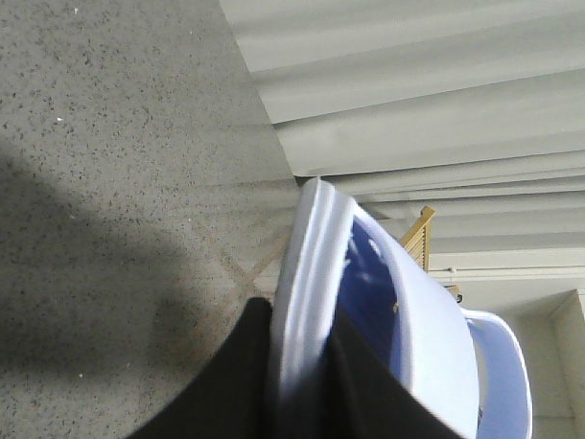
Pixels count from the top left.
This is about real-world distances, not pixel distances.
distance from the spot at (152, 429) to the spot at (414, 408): 3.8 centimetres
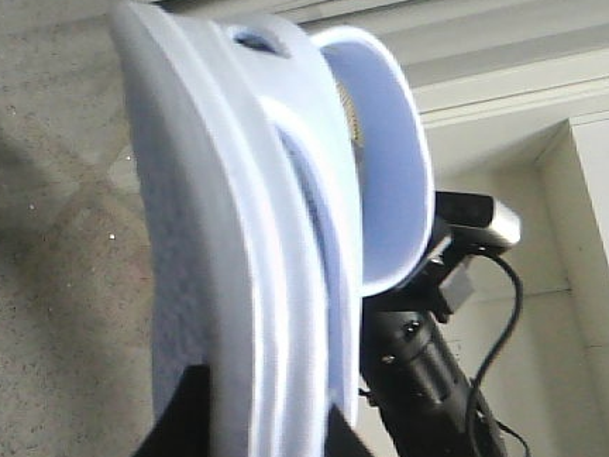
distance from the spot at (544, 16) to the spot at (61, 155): 101.3 centimetres
